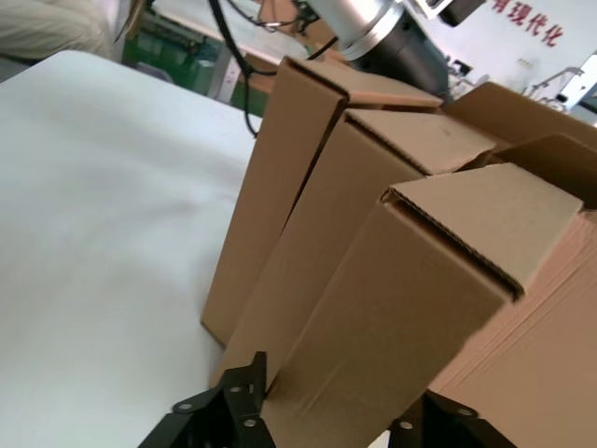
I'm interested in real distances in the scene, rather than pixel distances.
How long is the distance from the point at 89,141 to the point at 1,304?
256mm

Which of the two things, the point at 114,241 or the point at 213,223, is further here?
the point at 213,223

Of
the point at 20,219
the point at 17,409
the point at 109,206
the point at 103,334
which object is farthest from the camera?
the point at 109,206

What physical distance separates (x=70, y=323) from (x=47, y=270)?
0.057 m

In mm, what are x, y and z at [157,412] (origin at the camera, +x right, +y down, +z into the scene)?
(-99, 129, 251)

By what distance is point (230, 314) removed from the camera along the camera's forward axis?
0.894ft

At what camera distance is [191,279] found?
35.1cm

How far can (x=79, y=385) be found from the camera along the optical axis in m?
0.244

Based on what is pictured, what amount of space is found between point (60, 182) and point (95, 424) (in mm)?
258

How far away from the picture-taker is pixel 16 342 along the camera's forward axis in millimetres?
248

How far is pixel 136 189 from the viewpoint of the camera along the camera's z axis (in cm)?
42.0

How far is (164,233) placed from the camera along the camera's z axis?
0.384 m

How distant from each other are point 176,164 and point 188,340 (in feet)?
0.877

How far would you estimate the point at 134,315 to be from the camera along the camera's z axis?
29.9cm

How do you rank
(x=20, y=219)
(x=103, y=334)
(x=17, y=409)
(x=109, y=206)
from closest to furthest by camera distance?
(x=17, y=409), (x=103, y=334), (x=20, y=219), (x=109, y=206)

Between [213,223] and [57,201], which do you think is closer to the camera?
[57,201]

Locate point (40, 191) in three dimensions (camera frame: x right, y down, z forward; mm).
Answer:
(-258, -34, 359)

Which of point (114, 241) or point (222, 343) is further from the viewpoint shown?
point (114, 241)

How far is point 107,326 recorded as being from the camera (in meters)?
0.283

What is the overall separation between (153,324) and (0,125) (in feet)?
1.024

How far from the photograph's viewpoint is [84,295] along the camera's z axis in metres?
0.295

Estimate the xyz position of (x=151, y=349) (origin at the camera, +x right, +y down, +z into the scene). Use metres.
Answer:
(-0.116, 0.096, 0.283)

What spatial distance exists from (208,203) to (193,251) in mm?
91
